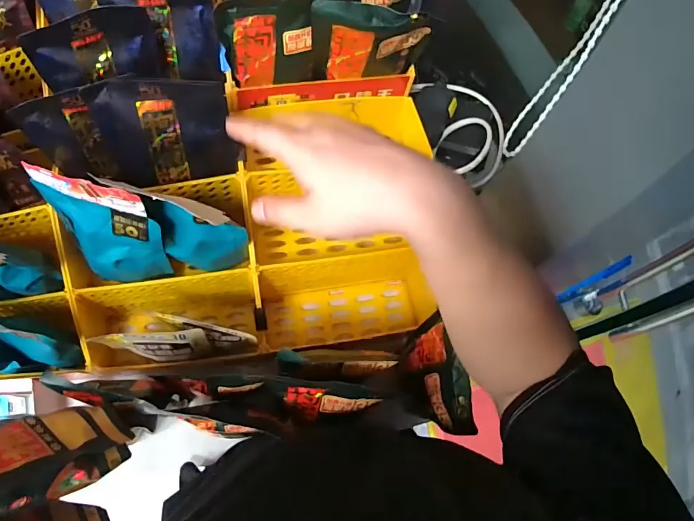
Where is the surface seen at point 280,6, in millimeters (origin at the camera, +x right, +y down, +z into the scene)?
(-59, -268, 402)

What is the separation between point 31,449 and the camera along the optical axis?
0.179 metres

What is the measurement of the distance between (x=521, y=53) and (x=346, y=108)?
14.54 inches

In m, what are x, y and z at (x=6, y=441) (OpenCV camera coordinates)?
(-0.185, 0.106, 0.174)

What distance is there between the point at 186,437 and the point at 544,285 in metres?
0.557

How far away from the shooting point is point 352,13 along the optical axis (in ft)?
1.370

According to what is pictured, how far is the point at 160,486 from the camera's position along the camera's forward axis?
50.5cm

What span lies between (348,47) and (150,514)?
0.630 meters

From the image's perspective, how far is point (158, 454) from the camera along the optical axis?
0.551 metres

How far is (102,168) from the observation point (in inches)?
18.93

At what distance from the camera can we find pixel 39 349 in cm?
44.0

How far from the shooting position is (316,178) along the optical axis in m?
0.279

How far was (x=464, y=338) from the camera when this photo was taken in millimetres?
333

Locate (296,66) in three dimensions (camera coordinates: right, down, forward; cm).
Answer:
(-5.5, -23.8, 49.9)

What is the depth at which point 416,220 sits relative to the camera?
268 mm
